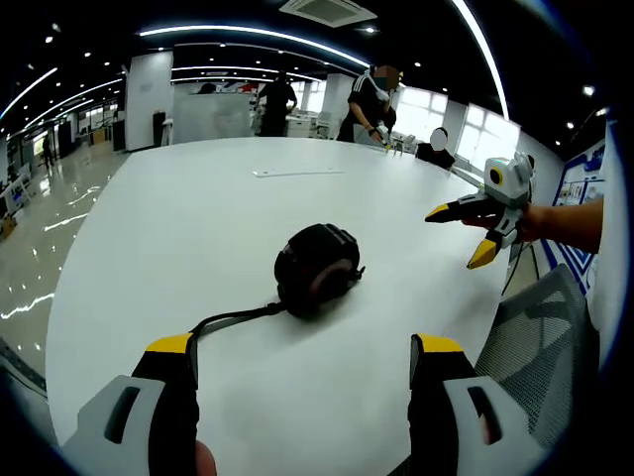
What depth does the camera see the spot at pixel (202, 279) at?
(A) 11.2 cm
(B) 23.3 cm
(B) 23.3 cm
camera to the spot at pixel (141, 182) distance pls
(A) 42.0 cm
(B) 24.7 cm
(A) 42.0 cm
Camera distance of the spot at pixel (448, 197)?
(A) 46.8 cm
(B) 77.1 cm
(B) 77.1 cm
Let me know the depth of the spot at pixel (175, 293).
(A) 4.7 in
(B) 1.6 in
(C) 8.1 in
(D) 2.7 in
(C) 8.1 in
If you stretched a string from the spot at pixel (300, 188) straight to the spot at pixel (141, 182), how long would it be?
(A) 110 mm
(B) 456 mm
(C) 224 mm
(B) 456 mm
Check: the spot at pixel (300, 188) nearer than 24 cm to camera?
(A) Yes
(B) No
(B) No
